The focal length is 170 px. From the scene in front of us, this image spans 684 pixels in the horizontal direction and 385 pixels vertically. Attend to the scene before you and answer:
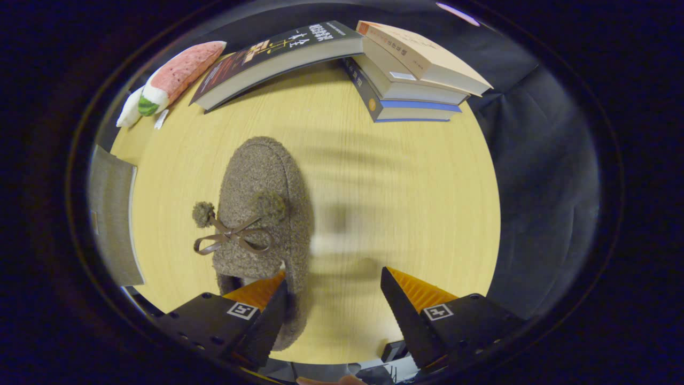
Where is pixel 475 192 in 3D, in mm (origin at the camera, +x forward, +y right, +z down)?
(228, 213, -6)

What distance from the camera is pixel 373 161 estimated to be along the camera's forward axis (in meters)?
0.206

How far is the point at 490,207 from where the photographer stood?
0.756ft

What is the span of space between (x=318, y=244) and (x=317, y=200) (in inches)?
2.12

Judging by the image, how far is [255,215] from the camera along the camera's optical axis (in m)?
0.105

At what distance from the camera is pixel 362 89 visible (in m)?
0.211

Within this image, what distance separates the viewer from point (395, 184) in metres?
0.204

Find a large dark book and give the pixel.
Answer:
(278, 56)

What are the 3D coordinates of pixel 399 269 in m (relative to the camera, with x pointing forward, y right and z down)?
(0.178, 0.062, 0.100)

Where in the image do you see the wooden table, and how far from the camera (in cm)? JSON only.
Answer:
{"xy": [405, 203], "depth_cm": 20.0}

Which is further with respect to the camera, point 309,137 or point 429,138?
point 429,138

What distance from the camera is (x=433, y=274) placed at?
0.185 meters

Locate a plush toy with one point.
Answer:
[170, 77]

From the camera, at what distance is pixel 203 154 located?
0.168 m

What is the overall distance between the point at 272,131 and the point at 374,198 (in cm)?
16.1

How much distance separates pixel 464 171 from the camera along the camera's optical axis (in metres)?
0.232

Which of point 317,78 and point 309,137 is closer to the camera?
point 309,137

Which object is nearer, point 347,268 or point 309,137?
point 347,268

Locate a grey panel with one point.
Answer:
(111, 214)

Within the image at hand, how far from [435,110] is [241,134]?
11.11 inches

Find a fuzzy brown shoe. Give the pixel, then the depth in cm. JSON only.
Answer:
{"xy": [262, 214], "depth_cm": 10.6}

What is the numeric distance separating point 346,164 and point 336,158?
1.4cm
